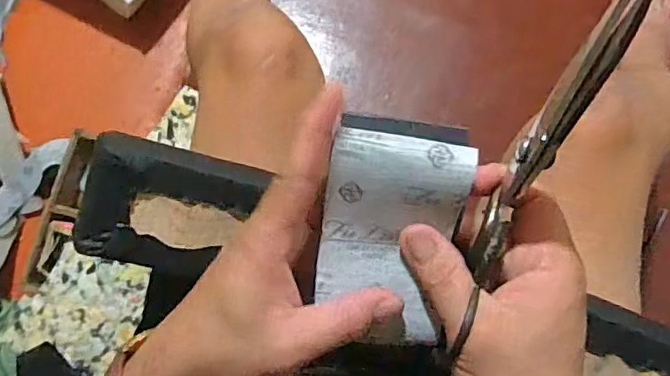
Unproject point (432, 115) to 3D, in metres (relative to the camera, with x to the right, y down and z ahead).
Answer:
(0.140, -0.104, 0.842)

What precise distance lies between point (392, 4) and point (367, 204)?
0.663 m

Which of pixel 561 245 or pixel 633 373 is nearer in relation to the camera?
pixel 561 245

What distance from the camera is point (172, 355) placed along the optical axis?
29.4 cm

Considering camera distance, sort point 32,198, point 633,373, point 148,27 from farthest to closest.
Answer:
point 148,27 > point 32,198 > point 633,373

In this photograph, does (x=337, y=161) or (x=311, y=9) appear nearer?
(x=337, y=161)

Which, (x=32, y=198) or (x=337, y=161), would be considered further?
(x=32, y=198)

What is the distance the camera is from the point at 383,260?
31.5 cm

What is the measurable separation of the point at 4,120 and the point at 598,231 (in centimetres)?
73.3

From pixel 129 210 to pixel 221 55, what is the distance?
15.8 cm

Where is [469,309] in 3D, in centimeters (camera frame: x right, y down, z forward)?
(6.6, 6.0, 28.7)

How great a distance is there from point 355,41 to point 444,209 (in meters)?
0.622

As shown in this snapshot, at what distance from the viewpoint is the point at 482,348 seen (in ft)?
0.928

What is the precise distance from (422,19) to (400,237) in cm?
65.3

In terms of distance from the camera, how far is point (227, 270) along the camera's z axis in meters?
0.289

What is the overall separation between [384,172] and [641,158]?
0.906 feet

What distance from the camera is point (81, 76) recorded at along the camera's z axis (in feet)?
2.987

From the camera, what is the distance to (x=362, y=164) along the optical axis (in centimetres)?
28.7

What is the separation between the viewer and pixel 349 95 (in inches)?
33.33

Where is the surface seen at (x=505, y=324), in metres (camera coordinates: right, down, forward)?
(0.083, 0.067, 0.284)

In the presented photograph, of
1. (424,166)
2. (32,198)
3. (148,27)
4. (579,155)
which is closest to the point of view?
(424,166)

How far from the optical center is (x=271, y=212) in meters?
0.285

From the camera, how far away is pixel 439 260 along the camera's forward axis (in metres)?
0.297
